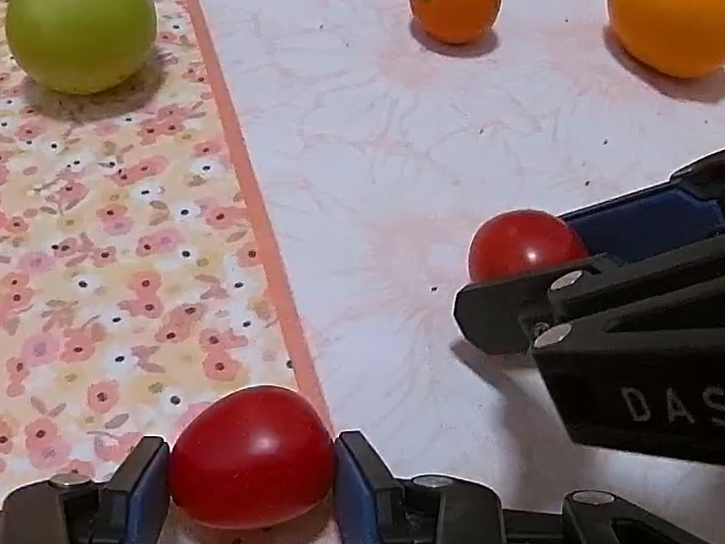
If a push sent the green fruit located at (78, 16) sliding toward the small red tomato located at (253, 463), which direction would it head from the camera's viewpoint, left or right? right
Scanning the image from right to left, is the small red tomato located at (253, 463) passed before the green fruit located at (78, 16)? yes
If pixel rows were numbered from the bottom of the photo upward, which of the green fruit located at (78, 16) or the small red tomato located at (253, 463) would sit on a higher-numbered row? the green fruit
